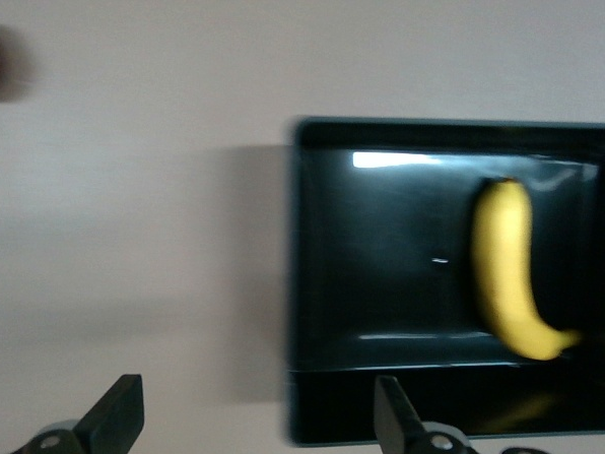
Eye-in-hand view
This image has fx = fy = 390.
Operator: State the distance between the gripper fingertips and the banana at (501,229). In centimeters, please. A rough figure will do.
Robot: 29
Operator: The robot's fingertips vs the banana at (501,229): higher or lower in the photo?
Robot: lower
